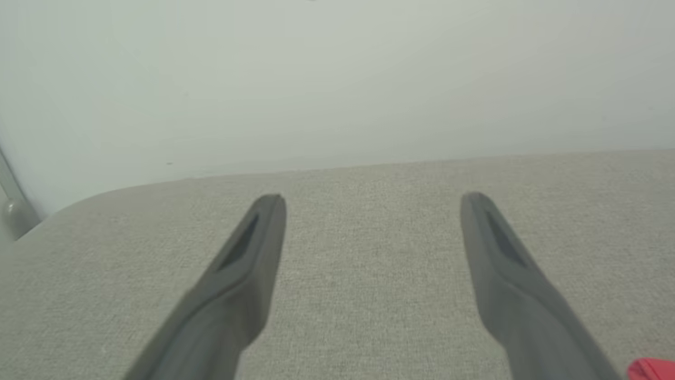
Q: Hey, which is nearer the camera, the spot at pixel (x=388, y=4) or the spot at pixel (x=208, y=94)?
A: the spot at pixel (x=388, y=4)
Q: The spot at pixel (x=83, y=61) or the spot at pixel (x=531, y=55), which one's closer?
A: the spot at pixel (x=531, y=55)
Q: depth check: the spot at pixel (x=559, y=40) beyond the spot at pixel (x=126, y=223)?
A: yes
